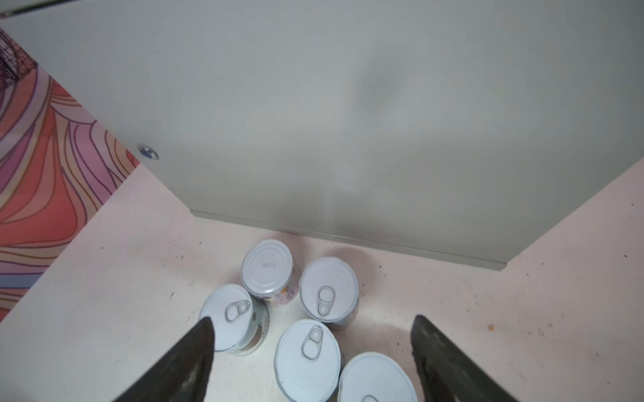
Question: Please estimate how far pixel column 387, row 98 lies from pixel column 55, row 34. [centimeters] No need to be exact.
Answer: Estimated: 30 cm.

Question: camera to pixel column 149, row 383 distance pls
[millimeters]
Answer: Roughly 63 mm.

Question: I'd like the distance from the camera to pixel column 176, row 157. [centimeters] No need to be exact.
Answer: 31 cm, roughly.

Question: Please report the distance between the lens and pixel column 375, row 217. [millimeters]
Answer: About 293 mm from the camera.

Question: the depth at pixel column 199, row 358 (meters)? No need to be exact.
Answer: The depth is 0.08 m.

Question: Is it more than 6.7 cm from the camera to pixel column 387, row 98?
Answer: yes

